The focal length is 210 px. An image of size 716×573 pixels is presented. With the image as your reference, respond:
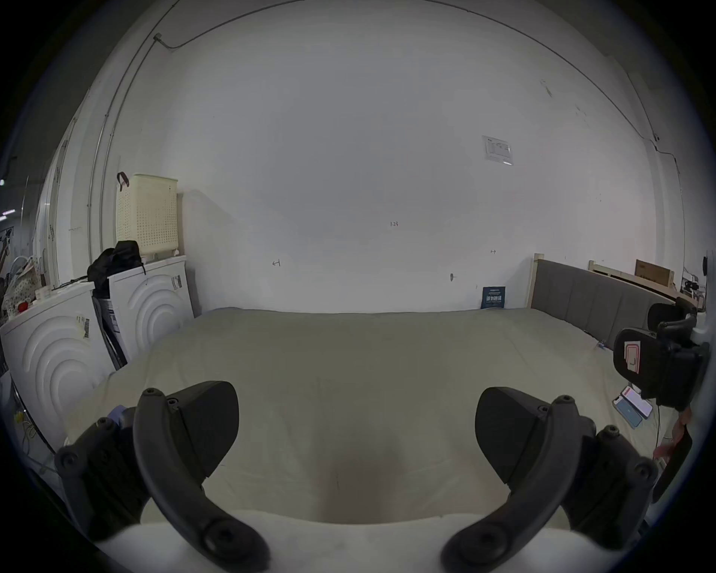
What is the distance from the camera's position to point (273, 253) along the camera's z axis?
3.645 ft

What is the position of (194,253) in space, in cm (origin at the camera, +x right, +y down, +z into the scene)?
(-106.3, -21.7, 111.1)

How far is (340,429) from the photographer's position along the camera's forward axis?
39.5 cm

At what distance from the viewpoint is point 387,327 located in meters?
0.929

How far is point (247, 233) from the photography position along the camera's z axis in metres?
1.085

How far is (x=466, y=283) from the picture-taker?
1.140 metres

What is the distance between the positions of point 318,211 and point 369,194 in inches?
10.85

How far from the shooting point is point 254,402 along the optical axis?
45.1cm

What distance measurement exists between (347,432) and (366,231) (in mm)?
917

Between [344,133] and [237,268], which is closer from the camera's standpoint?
[344,133]

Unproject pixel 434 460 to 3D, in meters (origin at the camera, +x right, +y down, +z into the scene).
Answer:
(0.146, 0.334, 0.303)

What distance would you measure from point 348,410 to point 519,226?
1366mm

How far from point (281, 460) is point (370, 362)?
0.414 m

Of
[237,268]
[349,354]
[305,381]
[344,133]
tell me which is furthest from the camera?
[237,268]

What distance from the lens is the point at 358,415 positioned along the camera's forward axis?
0.436 metres

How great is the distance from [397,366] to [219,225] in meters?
1.219

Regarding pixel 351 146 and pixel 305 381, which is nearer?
pixel 305 381

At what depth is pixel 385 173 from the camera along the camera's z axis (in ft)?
3.293

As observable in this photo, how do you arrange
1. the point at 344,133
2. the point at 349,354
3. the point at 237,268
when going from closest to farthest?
the point at 349,354 < the point at 344,133 < the point at 237,268

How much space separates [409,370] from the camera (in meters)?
0.606

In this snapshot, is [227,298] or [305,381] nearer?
[305,381]

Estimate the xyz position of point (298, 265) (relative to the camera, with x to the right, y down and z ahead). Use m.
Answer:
(-0.322, -0.112, 1.127)

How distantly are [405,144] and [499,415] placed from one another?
1224 millimetres
